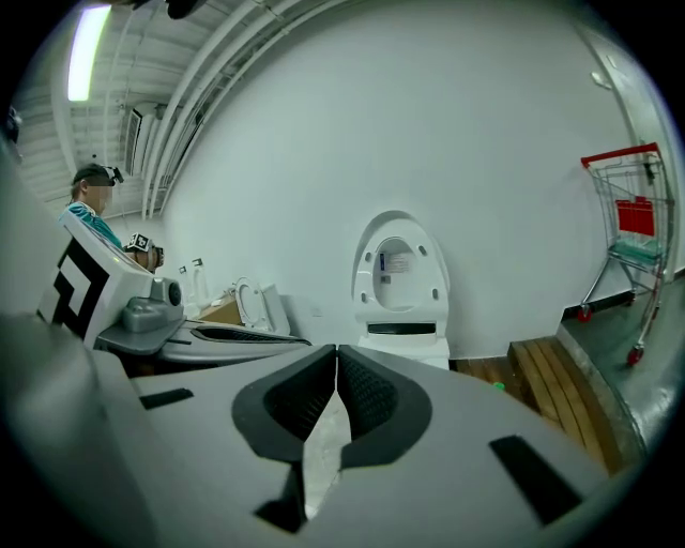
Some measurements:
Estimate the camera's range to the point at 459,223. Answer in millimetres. 643 mm.
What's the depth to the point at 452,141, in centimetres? 55.3 cm.
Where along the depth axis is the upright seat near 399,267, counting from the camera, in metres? 0.731 m.
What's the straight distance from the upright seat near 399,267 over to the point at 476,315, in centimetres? 52.0 cm.
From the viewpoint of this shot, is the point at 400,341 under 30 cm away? No.
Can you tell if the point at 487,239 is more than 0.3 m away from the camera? Yes.
